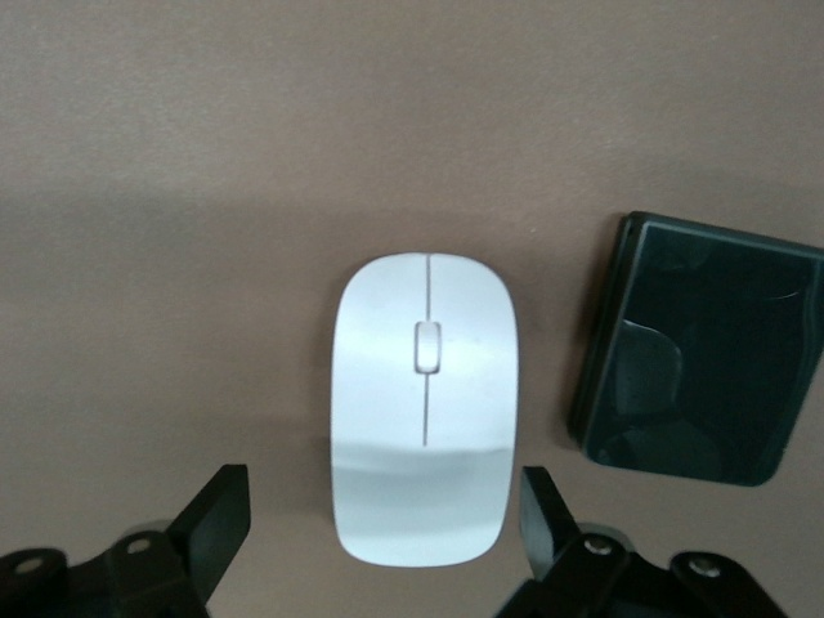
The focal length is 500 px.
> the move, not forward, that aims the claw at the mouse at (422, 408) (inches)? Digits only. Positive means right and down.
0.5, -1.4
